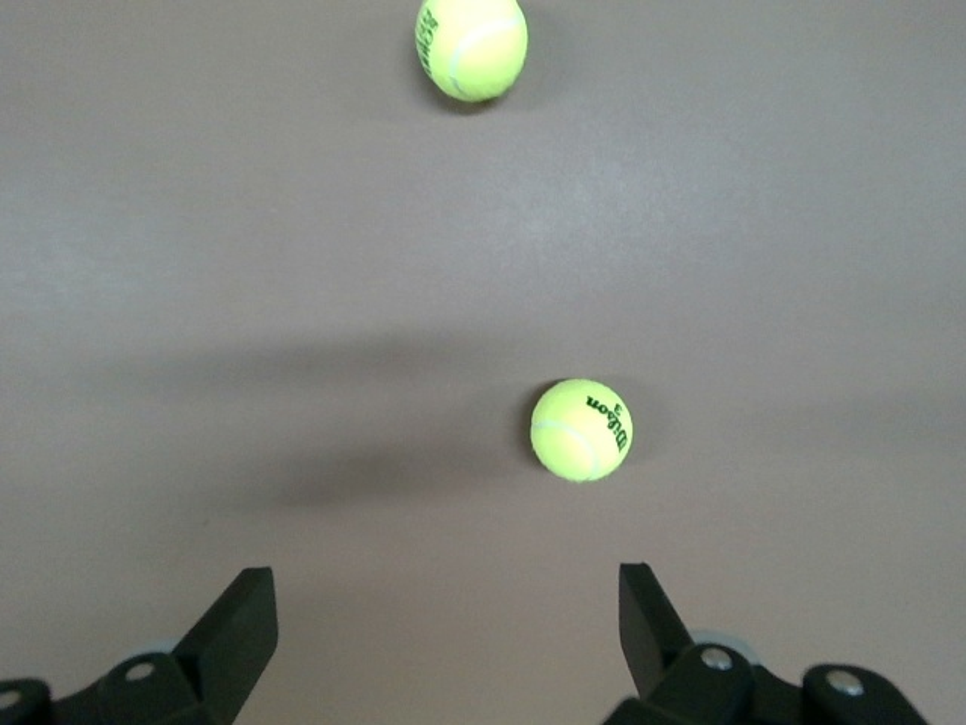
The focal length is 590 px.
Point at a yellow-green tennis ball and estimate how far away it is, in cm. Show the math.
Location: (471, 41)
Edge pixels: (417, 50), (526, 50)
Span in the image = 526 - 417 = 109 px
Actual span ~ 6.5 cm
Depth = focal length * actual span / span in the image = 590 * 6.5 / 109 = 35.2 cm
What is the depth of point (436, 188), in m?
0.399
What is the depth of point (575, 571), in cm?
44.5
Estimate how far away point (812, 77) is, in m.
0.389
